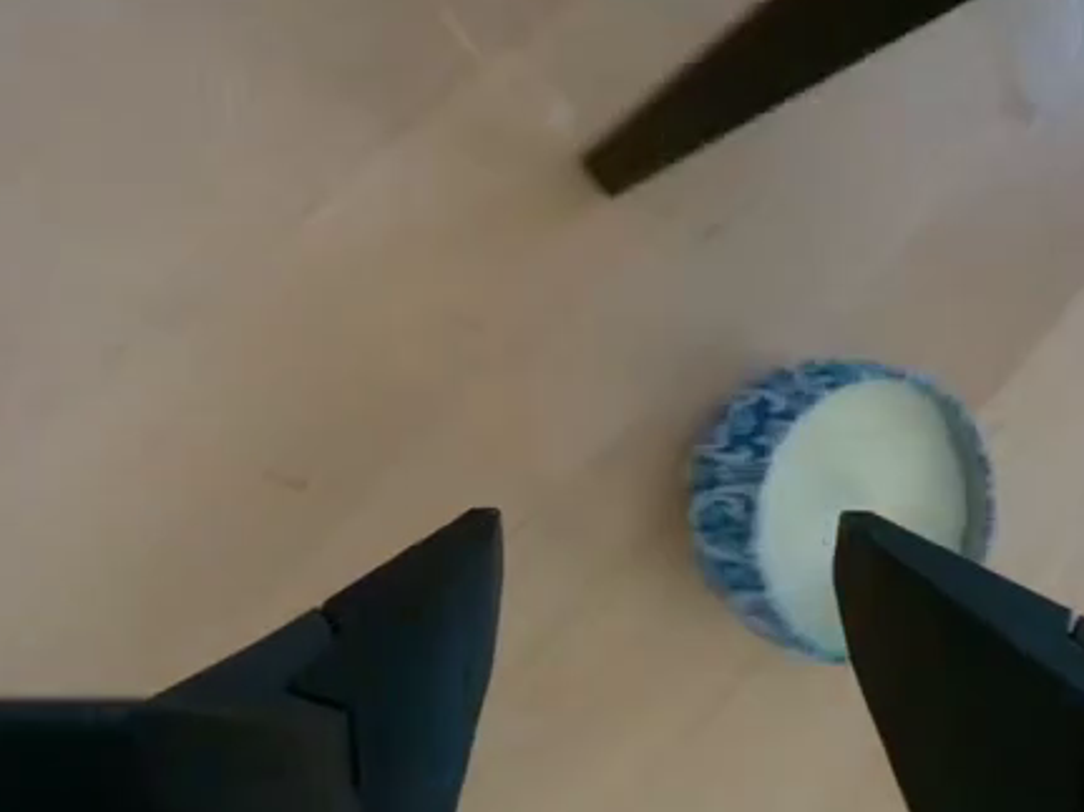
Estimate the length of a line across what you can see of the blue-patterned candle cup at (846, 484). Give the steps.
Actual size ~ 6.3 cm
Edges: (710, 584), (960, 402)
Size in the image = sqrt((960 - 710)**2 + (584 - 402)**2) = 309 px
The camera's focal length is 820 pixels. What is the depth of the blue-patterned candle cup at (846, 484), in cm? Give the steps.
Distance from the camera = focal length * actual size / size in the image = 820 * 6.3 / 309 = 16.7 cm
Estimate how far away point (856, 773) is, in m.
0.202
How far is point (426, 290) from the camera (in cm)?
16.4
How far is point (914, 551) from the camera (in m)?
0.090
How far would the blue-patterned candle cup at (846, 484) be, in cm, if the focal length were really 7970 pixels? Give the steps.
Distance from the camera = focal length * actual size / size in the image = 7970 * 6.3 / 309 = 162.5 cm
